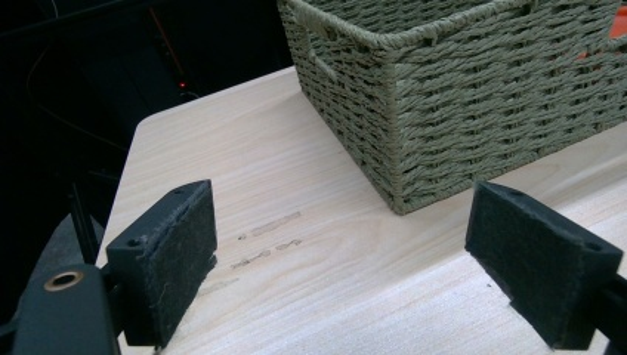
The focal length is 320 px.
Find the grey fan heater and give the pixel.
not in the image
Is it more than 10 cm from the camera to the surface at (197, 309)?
yes
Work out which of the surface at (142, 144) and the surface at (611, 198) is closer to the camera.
surface at (611, 198)
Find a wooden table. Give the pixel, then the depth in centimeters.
(296, 281), 20.7 cm
